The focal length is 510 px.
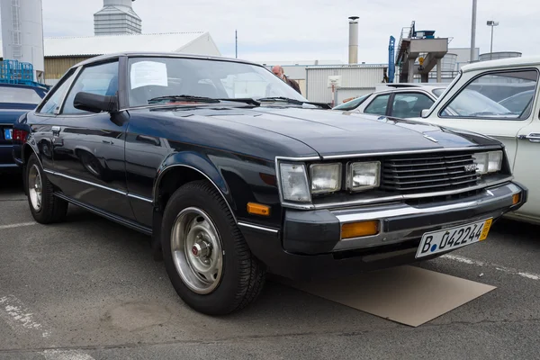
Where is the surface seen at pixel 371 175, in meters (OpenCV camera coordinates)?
(0.49, -0.02, 2.46)

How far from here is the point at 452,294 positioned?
10.3ft

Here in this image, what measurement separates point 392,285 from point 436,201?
883 mm

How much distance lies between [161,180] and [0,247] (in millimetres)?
2074

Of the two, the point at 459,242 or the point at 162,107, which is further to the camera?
the point at 162,107

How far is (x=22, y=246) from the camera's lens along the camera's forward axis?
4.25 metres

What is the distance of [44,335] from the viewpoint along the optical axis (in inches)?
103

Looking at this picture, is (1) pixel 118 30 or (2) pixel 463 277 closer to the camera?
(2) pixel 463 277

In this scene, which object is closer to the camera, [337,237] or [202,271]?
[337,237]

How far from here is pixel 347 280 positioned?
3361 millimetres

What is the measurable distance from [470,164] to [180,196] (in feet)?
5.27

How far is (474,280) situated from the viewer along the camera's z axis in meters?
3.45

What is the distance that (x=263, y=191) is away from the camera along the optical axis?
2.34 m

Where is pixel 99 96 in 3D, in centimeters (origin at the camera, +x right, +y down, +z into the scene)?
(-115, -56, 346)

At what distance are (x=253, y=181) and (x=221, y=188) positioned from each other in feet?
0.72

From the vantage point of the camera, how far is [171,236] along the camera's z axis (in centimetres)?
294

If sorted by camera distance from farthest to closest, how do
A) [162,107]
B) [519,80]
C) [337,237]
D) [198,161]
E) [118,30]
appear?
[118,30], [519,80], [162,107], [198,161], [337,237]

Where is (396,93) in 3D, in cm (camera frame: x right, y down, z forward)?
(180, -123, 728)

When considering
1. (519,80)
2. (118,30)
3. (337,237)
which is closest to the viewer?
(337,237)

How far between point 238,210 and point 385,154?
2.48ft

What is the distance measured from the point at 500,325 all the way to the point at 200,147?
1863mm

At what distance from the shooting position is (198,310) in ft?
9.33

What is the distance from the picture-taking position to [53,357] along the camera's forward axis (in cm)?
238
